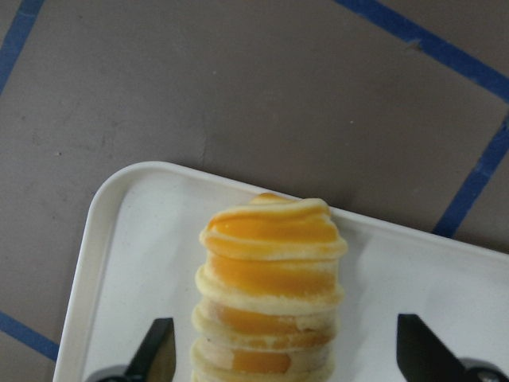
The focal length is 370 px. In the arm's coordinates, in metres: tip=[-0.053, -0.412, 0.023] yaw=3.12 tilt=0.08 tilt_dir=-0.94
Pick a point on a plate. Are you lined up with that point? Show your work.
Plate: at (141, 254)
Going straight down, the gripper lands at: (283, 324)
Error right in the image ≈ -0.071 m
Error up in the image ≈ 0.025 m
Image right, in the arm's axes = (cos(yaw), sin(yaw)) = (cos(3.12), sin(3.12)) = (-1.000, 0.022)
Image up, in the arm's axes = (-sin(yaw), cos(yaw)) = (-0.022, -1.000)
Move = error right · image right + error up · image up = -0.071 · (-1.000, 0.022) + 0.025 · (-0.022, -1.000) = (0.070, -0.027) m
New position = tip + move = (-0.053, -0.412) + (0.070, -0.027) = (0.017, -0.439) m
Length of the move = √(0.070² + (-0.027)²) = 0.075 m
Lined up (within 0.02 m)? 0.075 ≥ 0.02, so no
